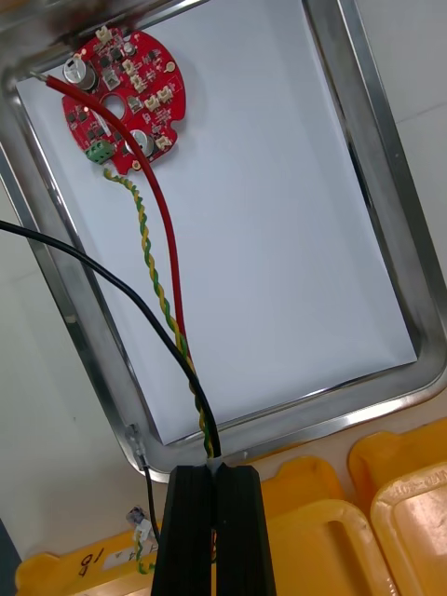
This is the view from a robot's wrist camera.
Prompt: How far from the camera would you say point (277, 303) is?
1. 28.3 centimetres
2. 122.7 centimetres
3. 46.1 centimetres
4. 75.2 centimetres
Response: 1

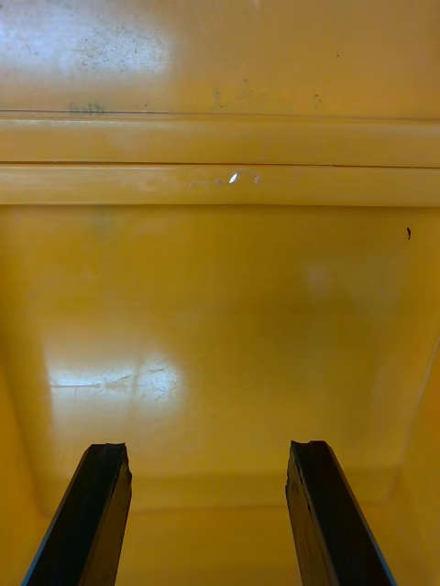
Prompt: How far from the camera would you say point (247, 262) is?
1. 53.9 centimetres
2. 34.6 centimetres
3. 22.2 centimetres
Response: 3

